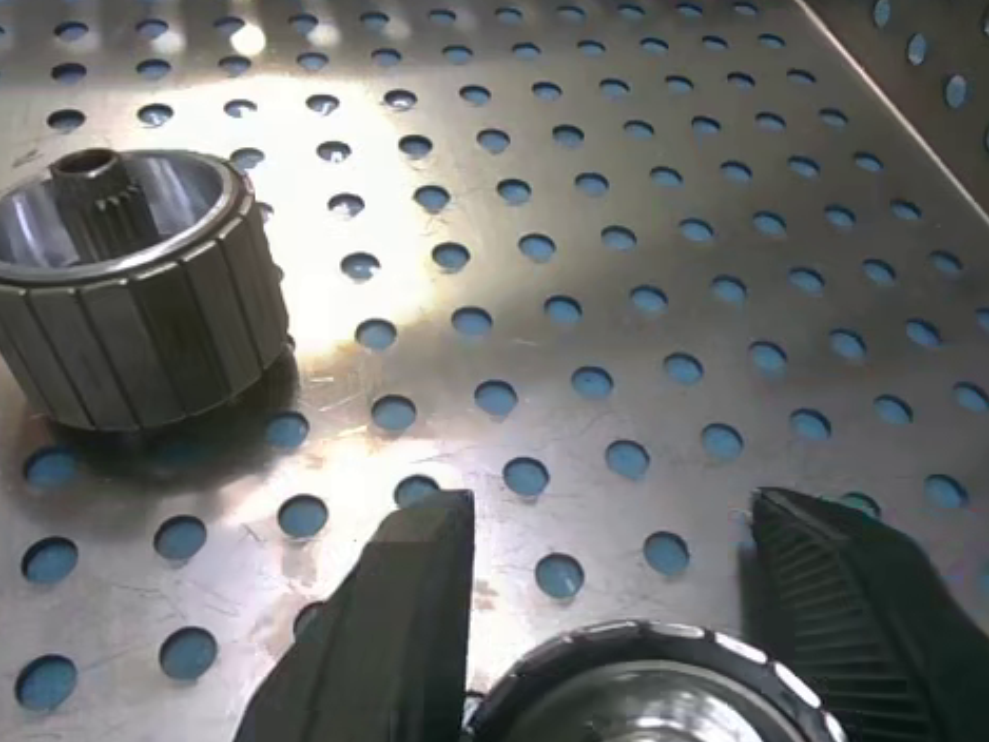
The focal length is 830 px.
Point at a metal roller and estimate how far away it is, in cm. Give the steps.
Position in the image: (119, 277)
Edge pixels: (7, 360), (259, 211)
Apparent span = √((259 - 7)² + (360 - 211)²) = 293 px
Physical span ≈ 3.7 cm
Depth = focal length × physical span / apparent span = 830 × 3.7 / 293 = 10.5 cm
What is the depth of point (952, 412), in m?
0.134
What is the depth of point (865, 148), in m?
0.175
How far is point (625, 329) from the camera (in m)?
0.137
